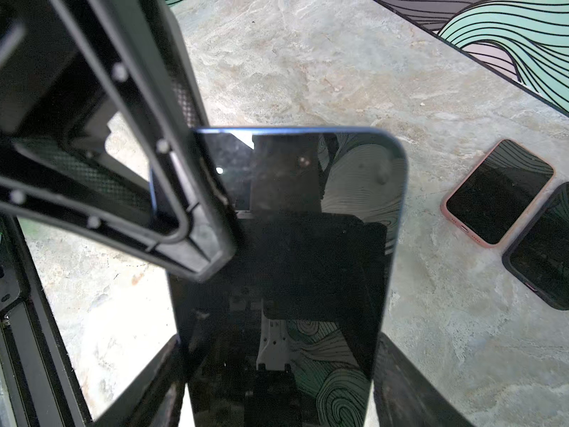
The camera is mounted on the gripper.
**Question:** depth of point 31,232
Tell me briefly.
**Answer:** About 32.1 cm.

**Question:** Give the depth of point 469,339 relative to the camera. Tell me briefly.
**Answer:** 26.7 cm.

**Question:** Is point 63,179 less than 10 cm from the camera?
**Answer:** yes

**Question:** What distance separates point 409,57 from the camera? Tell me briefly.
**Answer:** Its depth is about 42.1 cm.

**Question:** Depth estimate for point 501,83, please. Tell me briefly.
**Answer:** 39.5 cm, roughly.

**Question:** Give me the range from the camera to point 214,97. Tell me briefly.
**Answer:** Its depth is about 40.0 cm.

